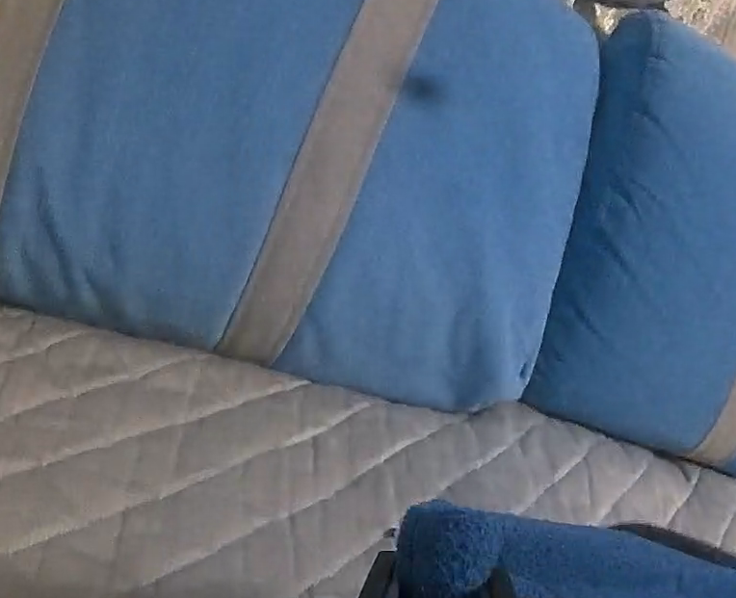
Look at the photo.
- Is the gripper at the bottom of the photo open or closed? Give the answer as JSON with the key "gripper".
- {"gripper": "open"}
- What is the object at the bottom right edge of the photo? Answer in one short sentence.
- It is a piece of dark blue, fluffy fabric that looks like a folded towel.
- Point (175, 128) and point (728, 123): which of them is farther from the lens?
- point (728, 123)
- Camera distance of point (262, 442)?
- 0.409 meters
- Does the grey quilted bedspread at pixel (101, 422) sit beyond the 0.28 meters mark from the camera?
- yes
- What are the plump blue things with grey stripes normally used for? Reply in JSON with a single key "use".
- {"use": "leaning or resting against for comfort"}
